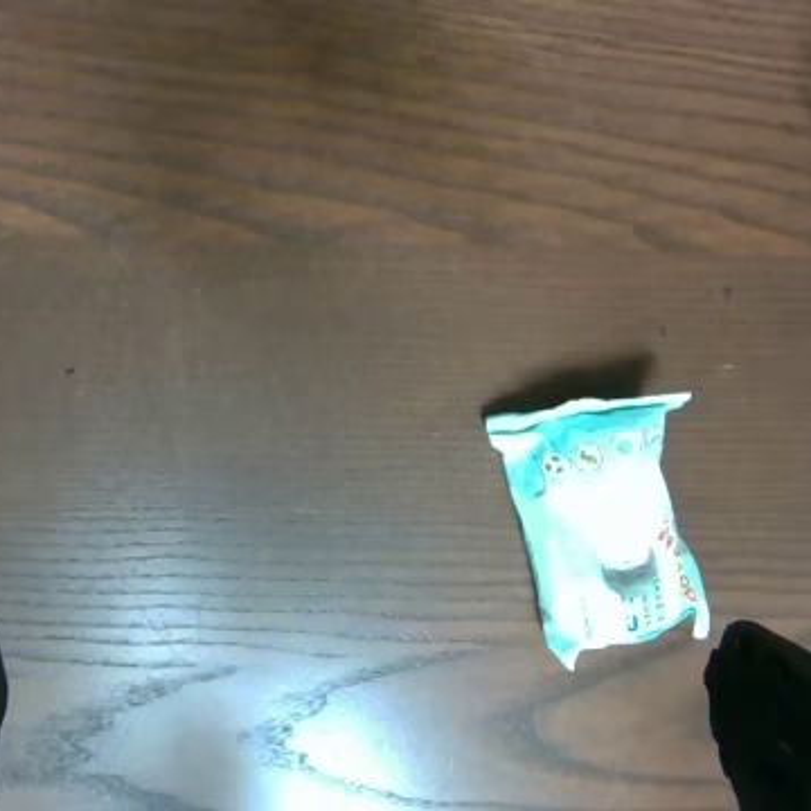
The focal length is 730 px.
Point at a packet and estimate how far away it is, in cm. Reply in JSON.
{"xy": [611, 562], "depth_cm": 32.0}
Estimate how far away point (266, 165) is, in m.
0.307
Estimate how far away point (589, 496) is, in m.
0.319
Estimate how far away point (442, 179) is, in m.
0.319
